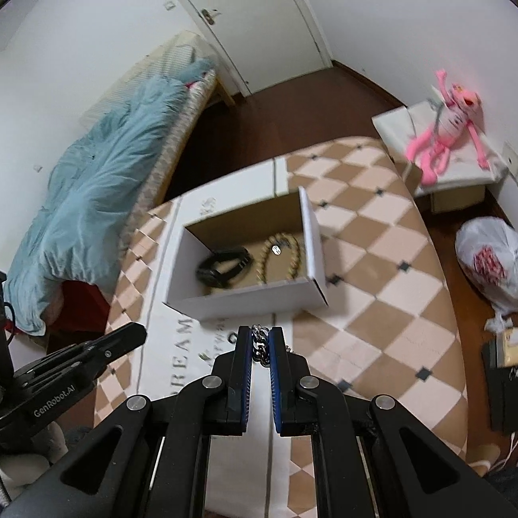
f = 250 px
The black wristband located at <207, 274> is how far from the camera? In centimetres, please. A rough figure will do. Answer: Measured from the camera, the black wristband located at <207, 274> is 32 centimetres away.
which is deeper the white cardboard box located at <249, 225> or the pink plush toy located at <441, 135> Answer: In this photo, of the white cardboard box located at <249, 225> and the pink plush toy located at <441, 135>, the more distant one is the pink plush toy.
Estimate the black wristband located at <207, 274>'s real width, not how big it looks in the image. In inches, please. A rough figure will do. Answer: The black wristband located at <207, 274> is approximately 3 inches in width.
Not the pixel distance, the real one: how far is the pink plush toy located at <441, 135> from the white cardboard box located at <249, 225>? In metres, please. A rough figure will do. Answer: Straight-line distance, the pink plush toy located at <441, 135> to the white cardboard box located at <249, 225>: 0.72 metres.
